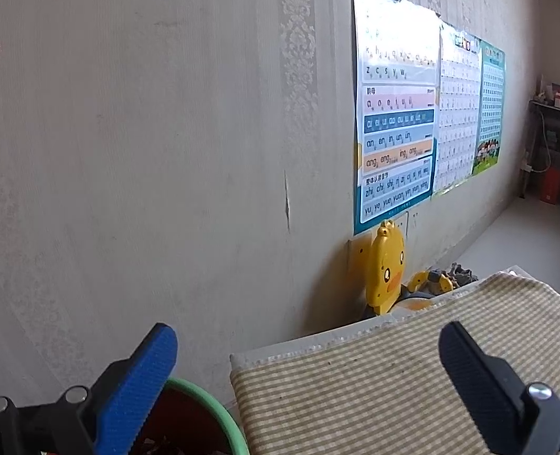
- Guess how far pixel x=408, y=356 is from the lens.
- approx. 36.3 cm
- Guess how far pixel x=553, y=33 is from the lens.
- approx. 150.6 cm
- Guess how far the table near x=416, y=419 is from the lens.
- approx. 28.0 cm
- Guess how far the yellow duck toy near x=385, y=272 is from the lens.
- approx. 74.9 cm
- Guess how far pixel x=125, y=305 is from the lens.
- approx. 47.0 cm
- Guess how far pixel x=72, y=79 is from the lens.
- approx. 32.0 cm
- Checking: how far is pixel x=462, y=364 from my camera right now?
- approx. 8.3 cm
